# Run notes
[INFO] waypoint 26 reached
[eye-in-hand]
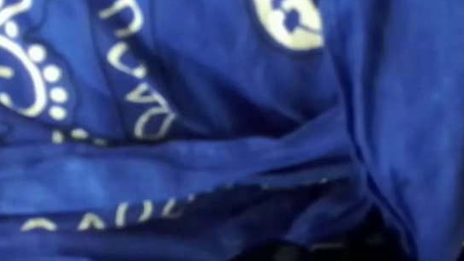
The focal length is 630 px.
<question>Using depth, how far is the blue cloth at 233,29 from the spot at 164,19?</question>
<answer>0.012 m.</answer>
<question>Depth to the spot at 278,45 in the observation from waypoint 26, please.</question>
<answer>0.106 m.</answer>
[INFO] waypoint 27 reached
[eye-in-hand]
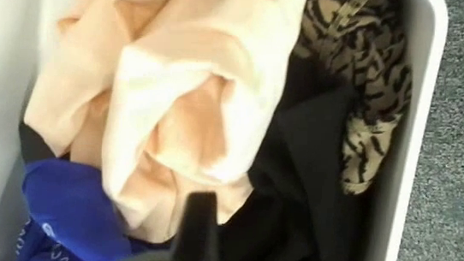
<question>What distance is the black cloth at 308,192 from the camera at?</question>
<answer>0.371 m.</answer>
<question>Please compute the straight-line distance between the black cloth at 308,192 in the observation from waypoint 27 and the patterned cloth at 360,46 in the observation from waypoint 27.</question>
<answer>0.090 m.</answer>
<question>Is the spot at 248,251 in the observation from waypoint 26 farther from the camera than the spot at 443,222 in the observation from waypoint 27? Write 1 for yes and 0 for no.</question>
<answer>0</answer>
